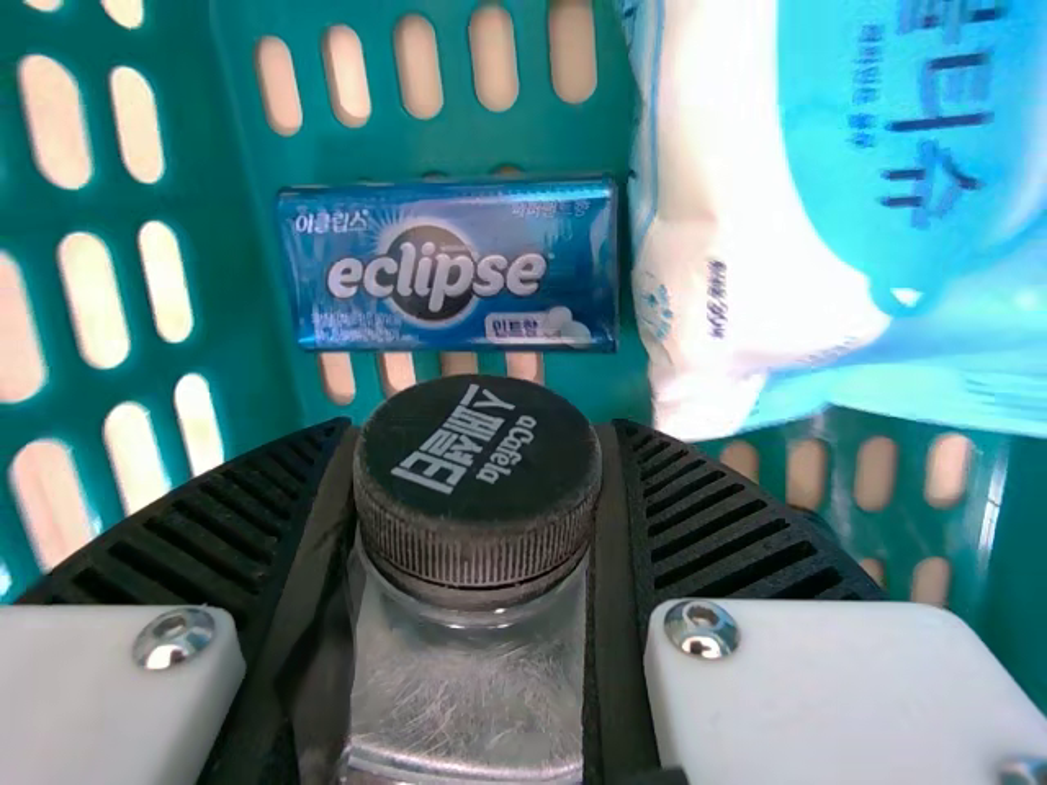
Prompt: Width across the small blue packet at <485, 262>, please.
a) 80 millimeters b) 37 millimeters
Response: b

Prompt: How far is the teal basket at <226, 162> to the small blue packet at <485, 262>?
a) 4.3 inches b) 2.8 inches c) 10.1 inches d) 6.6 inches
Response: b

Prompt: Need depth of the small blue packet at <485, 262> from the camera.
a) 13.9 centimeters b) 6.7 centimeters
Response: a

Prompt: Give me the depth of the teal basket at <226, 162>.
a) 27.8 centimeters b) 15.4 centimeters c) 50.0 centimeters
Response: b

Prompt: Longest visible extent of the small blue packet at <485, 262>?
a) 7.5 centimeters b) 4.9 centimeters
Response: a

